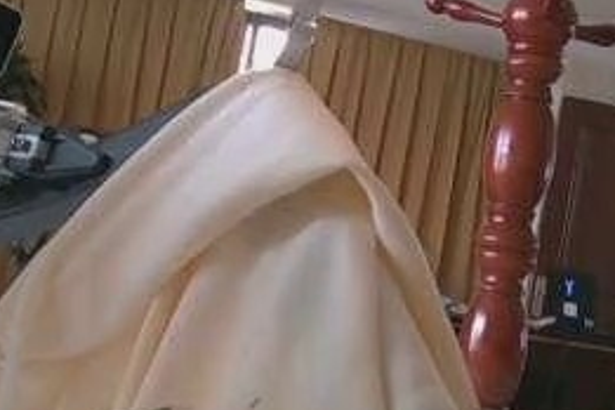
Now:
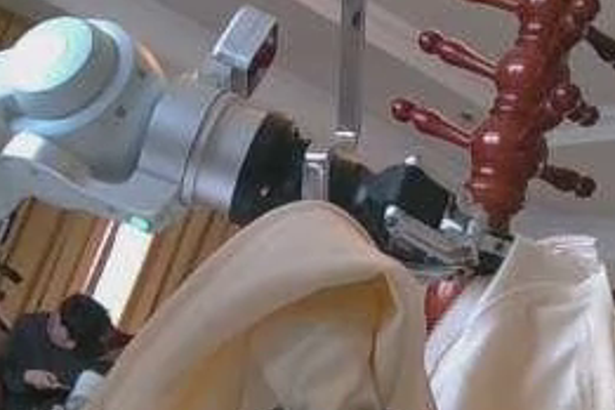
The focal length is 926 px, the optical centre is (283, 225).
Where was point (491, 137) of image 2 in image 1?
[519, 13]
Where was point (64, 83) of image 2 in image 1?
moved
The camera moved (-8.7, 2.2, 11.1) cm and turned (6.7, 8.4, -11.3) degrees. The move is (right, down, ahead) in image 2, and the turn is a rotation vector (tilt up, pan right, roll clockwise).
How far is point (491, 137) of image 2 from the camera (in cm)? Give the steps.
Same point in image 1: (519, 13)
Lens distortion: small
Corrected for the turn = (519, 13) rotated by (-6.7, -8.4, 11.3) degrees = (401, 163)
Shift in x = 401 - 491 = -90 px
Pixels from centre = 401 - 283 = 118 px
Depth = (focal length × move right - pixels from centre × move ahead) / shift = (926 × (-8.7) - 118 × 11.1) / (-90) = (-8056.2 - 1309.8) / (-90) = -9366 / (-90) = 104.1 cm
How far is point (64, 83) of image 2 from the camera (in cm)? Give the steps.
Same point in image 1: it moved, so can't triangulate
Estimated depth ≈ 48.5 cm
